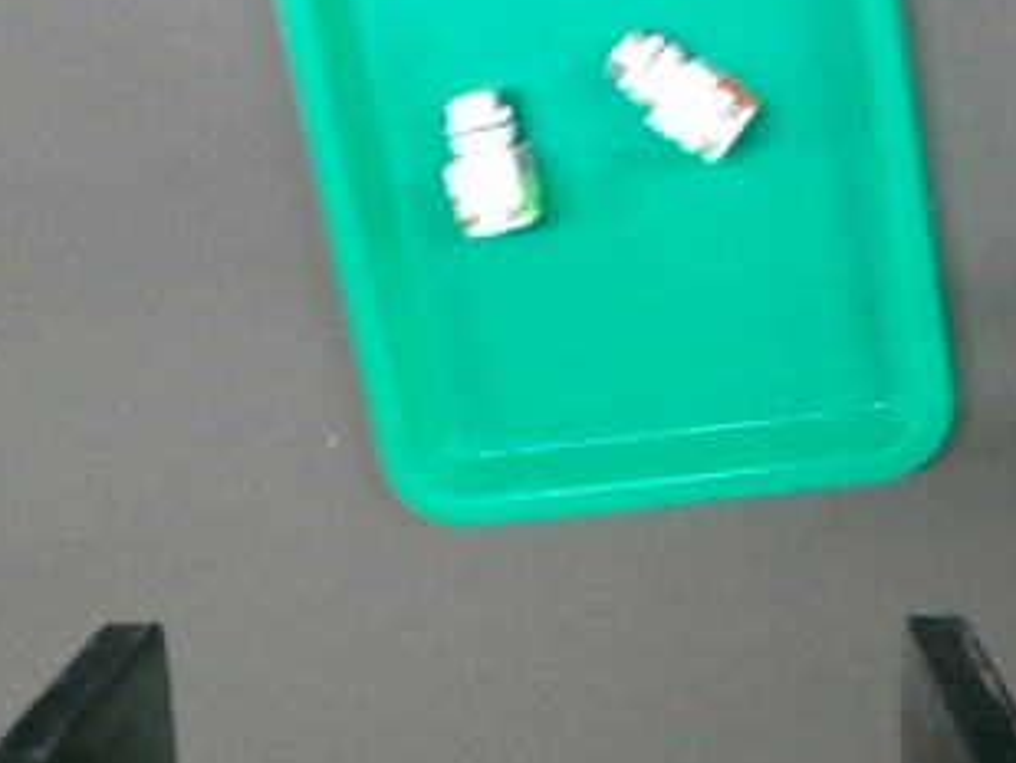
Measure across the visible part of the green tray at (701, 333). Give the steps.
Actual size ≈ 26.5 cm
Edges: (316, 167), (908, 81)
Size in the image = √((908 - 316)² + (167 - 81)²) = 598 px
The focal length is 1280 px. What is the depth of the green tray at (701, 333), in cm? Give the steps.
Distance from the camera = focal length · actual size / size in the image = 1280 · 26.5 / 598 = 56.7 cm
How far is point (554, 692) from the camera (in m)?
0.644
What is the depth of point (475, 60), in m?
0.585
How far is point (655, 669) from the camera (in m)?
0.632
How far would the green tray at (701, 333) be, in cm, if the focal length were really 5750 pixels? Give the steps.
Distance from the camera = focal length · actual size / size in the image = 5750 · 26.5 / 598 = 254.8 cm
